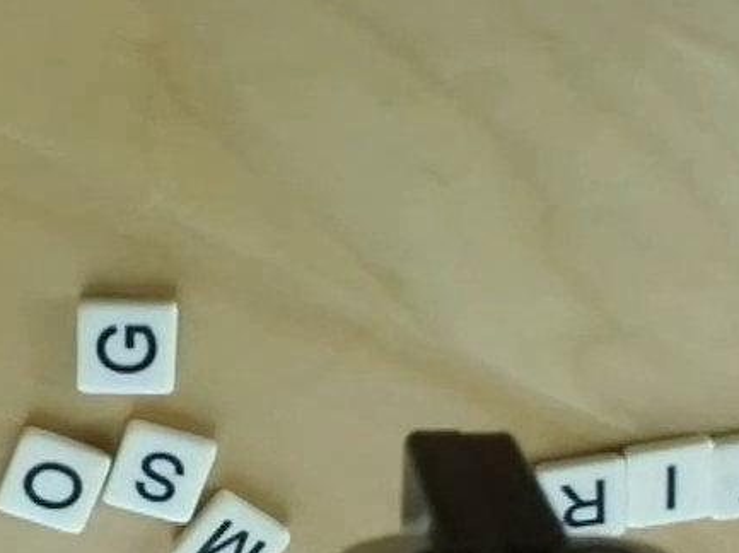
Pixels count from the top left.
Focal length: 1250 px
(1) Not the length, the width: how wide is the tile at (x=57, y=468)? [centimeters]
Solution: 1.9 centimeters
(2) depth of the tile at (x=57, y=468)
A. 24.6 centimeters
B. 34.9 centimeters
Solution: A
